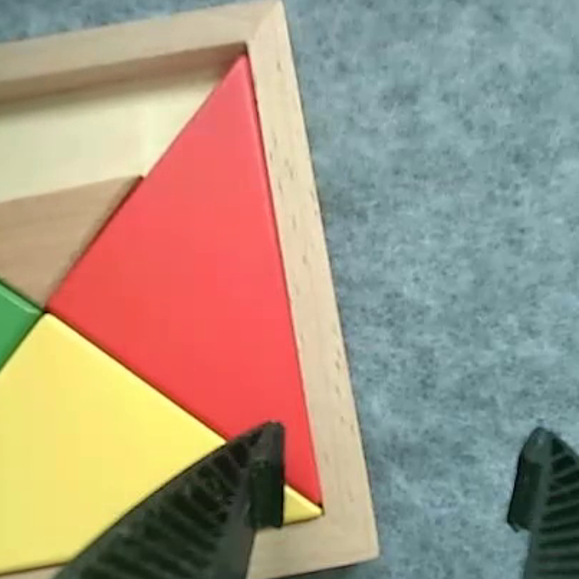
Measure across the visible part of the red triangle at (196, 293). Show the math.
True size ≈ 4.7 cm
Edge pixels: (59, 316), (283, 279)
Apparent size = √((283 - 59)² + (316 - 279)²) = 227 px
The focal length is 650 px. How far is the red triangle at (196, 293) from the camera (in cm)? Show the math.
Distance = focal length × true size / apparent size = 650 × 4.7 / 227 = 13.5 cm
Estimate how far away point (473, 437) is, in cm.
13.9
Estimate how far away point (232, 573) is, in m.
0.09
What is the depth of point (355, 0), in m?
0.16
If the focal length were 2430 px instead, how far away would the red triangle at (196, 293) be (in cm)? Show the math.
Distance = focal length × true size / apparent size = 2430 × 4.7 / 227 = 50.3 cm
